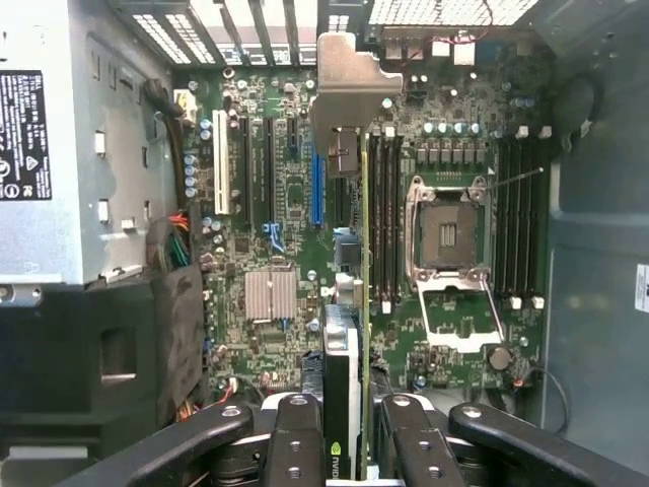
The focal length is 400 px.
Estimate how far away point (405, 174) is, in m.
0.350
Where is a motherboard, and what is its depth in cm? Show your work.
Position in the image: (458, 146)
Edge pixels: (201, 242), (546, 210)
Size in pixels = sqrt((546 - 201)**2 + (242 - 210)**2) = 346 px
Physical size ~ 30.8 cm
Depth = focal length * physical size / size in pixels = 400 * 30.8 / 346 = 35.6 cm
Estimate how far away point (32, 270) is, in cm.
20.5
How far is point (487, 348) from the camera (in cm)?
36.6
